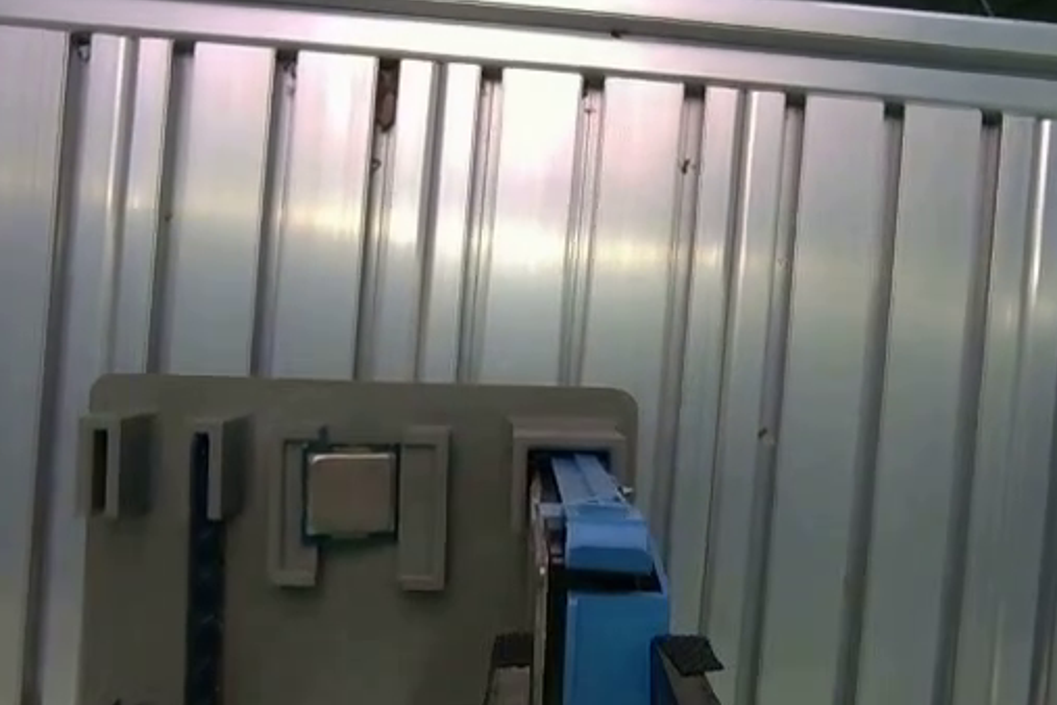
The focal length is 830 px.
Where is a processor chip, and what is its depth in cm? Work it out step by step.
Location: (353, 493)
Edges: (351, 447), (351, 539)
Apparent size = 539 - 447 = 92 px
Actual size: about 3.4 cm
Distance from the camera = focal length * actual size / apparent size = 830 * 3.4 / 92 = 30.7 cm
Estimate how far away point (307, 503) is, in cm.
30.2
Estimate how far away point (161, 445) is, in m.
0.31
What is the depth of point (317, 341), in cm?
31.9
